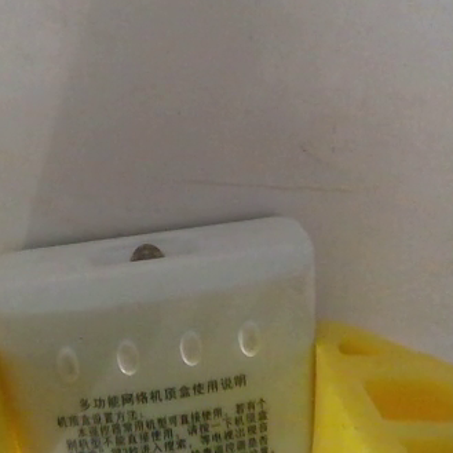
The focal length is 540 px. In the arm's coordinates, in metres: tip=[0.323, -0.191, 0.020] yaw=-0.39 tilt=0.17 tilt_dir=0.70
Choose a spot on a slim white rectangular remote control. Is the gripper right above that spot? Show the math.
Slim white rectangular remote control: at (156, 353)
Where the gripper would land: (163, 350)
Offset right in the picture ~ -0.002 m
Offset up in the picture ~ 0.010 m
Picture right, in the arm's axes = (cos(yaw), sin(yaw)) = (cos(-0.39), sin(-0.39)) = (0.925, -0.380)
Picture up, in the arm's axes = (-sin(yaw), cos(yaw)) = (0.380, 0.925)
Move = offset right * picture right + offset up * picture up = -0.002 * (0.925, -0.380) + 0.010 * (0.380, 0.925) = (0.002, 0.010) m
Goal = tip + move = (0.323, -0.191) + (0.002, 0.010) = (0.325, -0.181) m
Length of the move = sqrt(0.002**2 + 0.010**2) = 0.010 m
Lined up (within 0.02 m)? 0.010 < 0.02, so yes
